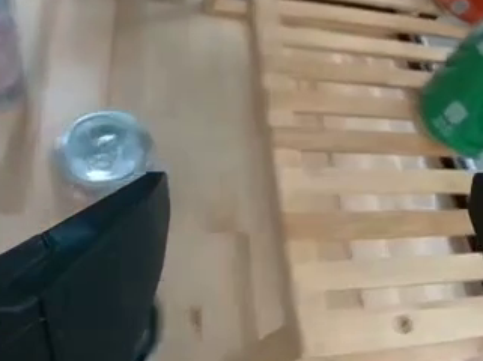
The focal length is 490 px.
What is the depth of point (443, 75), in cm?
29.8
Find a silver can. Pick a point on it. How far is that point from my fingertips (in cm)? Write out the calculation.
Where the fingertips would meet: pixel (334, 198), depth ~ 10.9 cm
Silver can: pixel (104, 146), depth ~ 29.8 cm
Forward = object depth - fingertip depth = 29.8 - 10.9 = 18.9 cm
Right of the fingertips ~ -12.2 cm
Down from the fingertips ~ 0.1 cm
Total distance = sqrt(forward**2 + right**2 + down**2) = sqrt(18.9**2 + (-12.2)**2 + 0.1**2) = 22.5 cm
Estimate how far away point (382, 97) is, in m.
0.336
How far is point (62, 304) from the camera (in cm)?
6.3
